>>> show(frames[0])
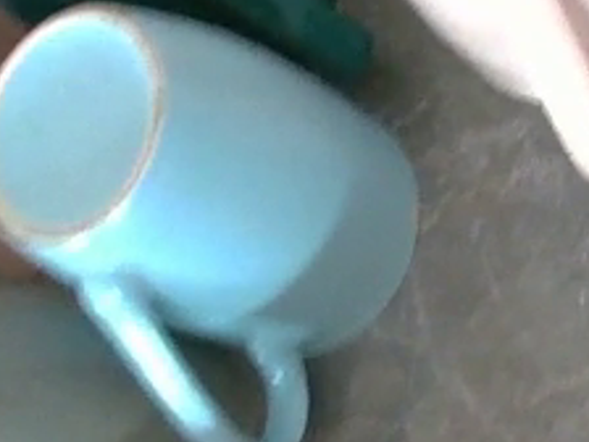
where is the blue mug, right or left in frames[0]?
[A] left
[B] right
A
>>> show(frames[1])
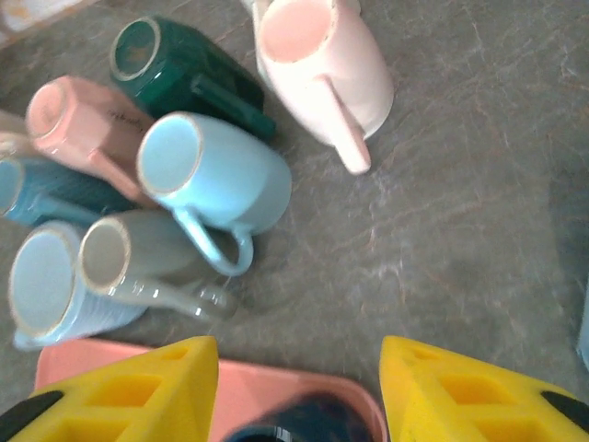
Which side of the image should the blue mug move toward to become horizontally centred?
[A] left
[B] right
B
